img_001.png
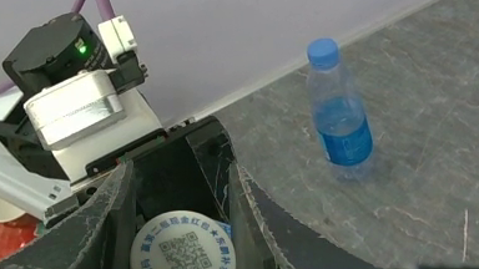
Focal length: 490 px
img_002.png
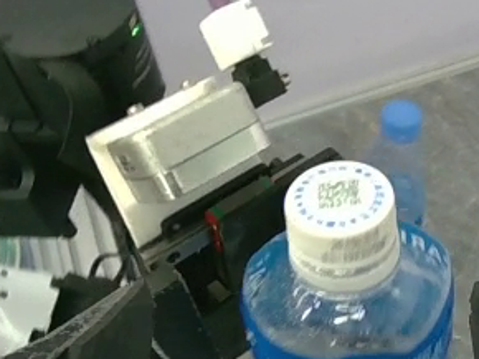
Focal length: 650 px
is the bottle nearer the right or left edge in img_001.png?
right
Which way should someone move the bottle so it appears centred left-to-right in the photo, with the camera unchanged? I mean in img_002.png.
left
